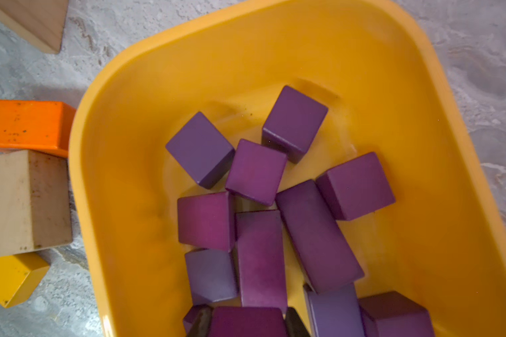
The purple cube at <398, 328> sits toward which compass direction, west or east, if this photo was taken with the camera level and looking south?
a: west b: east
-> a
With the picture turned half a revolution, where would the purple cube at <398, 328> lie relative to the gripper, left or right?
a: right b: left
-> b
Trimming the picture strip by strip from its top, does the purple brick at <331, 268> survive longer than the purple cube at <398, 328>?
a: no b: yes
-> a
